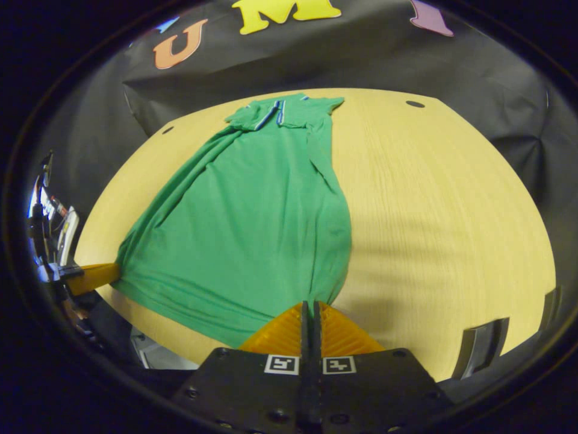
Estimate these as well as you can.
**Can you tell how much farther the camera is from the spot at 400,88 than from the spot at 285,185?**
Looks like 193mm.

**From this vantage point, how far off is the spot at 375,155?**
About 239mm from the camera.

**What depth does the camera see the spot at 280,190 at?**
226mm.

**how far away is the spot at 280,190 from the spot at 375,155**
145mm

